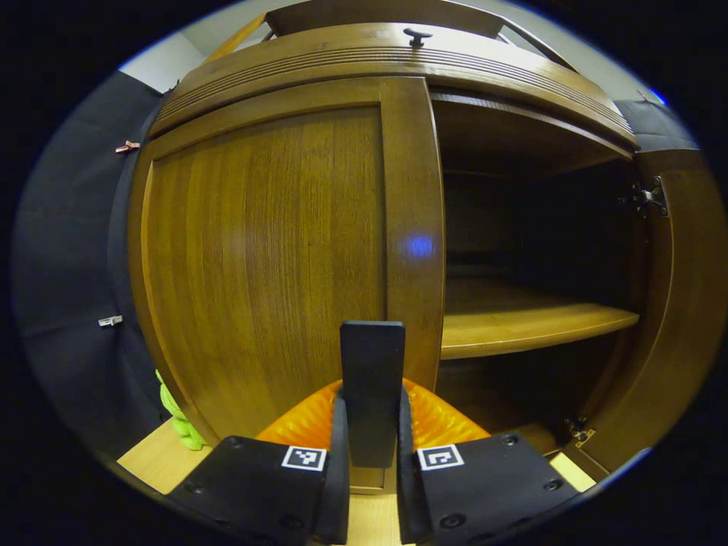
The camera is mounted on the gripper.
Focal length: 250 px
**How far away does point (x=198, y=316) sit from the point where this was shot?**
Somewhere near 163 millimetres.

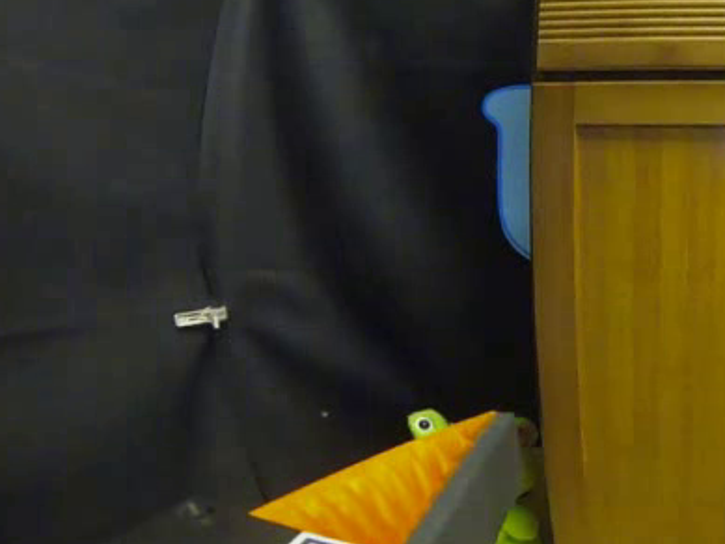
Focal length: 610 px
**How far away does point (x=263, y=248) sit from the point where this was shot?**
Somewhere near 1048 millimetres.

